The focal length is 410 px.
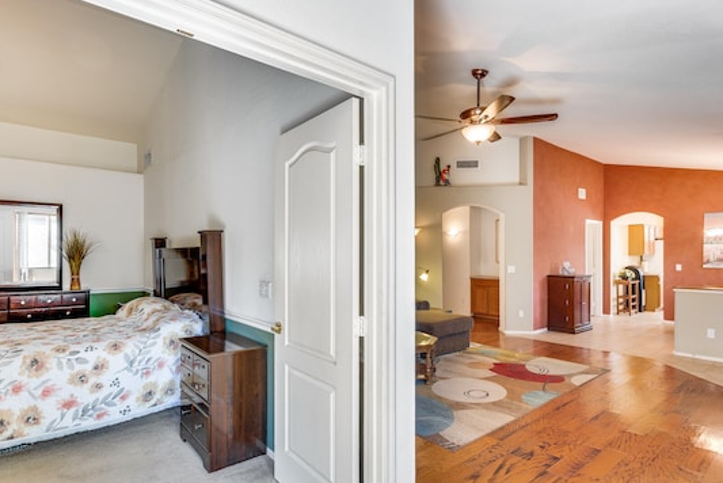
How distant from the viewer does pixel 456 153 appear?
23.7ft

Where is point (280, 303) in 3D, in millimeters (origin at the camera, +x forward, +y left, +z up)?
(2375, 478, -361)

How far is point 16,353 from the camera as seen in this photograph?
2.61 meters

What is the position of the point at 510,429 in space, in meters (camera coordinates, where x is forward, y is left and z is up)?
(3.17, -1.14, -1.44)

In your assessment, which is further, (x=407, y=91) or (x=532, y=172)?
(x=532, y=172)

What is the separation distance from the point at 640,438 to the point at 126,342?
3834mm

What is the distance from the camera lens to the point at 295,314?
2.25m

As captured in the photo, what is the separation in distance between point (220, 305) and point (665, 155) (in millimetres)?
7267

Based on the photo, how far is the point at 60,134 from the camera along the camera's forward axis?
5.50 m

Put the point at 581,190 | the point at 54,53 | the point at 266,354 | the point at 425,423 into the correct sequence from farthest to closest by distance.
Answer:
1. the point at 581,190
2. the point at 54,53
3. the point at 425,423
4. the point at 266,354

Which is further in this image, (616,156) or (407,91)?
(616,156)

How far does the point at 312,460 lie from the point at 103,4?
6.76 ft

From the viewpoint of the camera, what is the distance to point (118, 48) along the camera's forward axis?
467cm

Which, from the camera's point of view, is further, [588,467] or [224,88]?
[224,88]

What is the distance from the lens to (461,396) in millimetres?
3849

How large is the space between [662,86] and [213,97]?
162 inches

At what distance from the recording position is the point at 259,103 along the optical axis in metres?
2.99

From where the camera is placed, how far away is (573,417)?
3409 millimetres

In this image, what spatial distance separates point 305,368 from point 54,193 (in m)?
4.95

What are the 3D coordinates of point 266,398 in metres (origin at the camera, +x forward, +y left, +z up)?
(2.70, 0.64, -1.05)

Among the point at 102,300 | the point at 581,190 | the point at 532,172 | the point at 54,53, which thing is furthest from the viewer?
the point at 581,190

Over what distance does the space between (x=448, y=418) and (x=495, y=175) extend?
473 centimetres

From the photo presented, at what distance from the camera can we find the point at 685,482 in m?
2.46
